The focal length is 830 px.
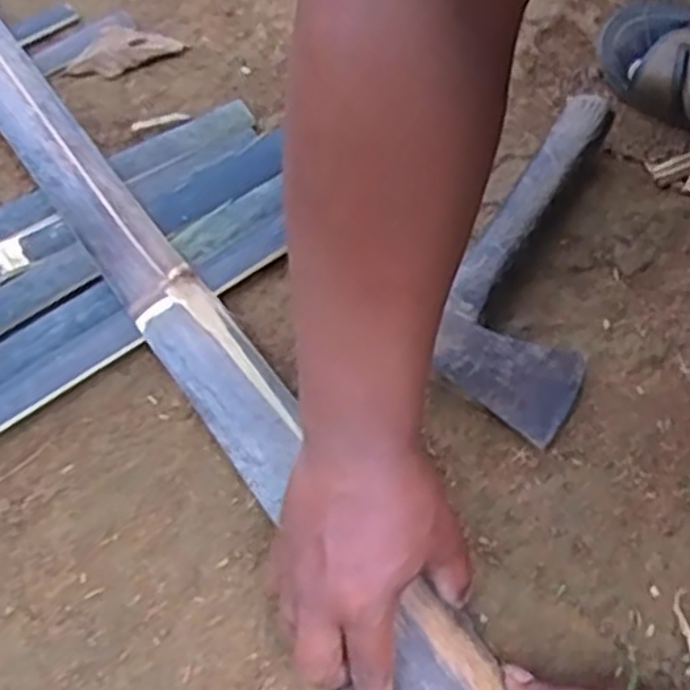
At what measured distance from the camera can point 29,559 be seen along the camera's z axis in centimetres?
51.7

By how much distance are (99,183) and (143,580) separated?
0.281 metres

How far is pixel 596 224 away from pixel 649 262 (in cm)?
4.7

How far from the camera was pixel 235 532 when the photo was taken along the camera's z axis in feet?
1.675

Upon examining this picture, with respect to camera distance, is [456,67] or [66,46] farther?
[66,46]

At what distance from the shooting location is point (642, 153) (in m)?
0.635

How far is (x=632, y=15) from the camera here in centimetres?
67.1

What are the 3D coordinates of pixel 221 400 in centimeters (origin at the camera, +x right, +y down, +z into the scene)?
(-7.5, 3.4, 52.5)

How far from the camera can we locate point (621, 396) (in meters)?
0.526

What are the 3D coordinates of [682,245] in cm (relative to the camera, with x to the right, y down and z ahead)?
(24.4, -7.2, 58.0)

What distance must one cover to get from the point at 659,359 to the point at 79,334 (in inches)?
15.20

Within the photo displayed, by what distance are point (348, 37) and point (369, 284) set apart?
4.12 inches

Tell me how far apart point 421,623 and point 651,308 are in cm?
26.5

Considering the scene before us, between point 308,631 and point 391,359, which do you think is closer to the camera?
point 391,359

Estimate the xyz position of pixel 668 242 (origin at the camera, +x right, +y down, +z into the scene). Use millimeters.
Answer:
(232, -74, 578)

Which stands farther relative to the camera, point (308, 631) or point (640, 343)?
point (640, 343)

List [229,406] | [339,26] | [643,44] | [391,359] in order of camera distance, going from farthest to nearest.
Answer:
1. [643,44]
2. [229,406]
3. [391,359]
4. [339,26]

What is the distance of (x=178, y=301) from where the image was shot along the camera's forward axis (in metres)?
0.559

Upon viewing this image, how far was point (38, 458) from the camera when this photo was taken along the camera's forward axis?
54.9 cm

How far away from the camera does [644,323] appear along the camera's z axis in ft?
1.804

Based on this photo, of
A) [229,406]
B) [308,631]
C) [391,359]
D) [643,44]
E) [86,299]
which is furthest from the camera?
[643,44]

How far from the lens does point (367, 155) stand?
1.043ft

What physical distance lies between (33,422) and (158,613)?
0.152 meters
